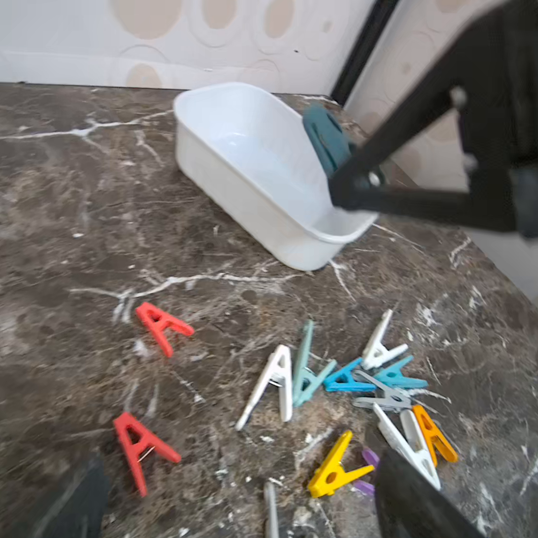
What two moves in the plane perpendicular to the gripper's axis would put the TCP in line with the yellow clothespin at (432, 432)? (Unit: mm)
right by 171, then down by 149
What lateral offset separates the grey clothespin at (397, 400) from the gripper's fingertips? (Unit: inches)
right by 5.8
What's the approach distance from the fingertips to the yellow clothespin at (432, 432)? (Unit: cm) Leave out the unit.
13.7
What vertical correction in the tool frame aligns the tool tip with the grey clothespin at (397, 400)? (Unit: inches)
down by 5.3
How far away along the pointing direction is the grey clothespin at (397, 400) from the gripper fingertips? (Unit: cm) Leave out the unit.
15.8
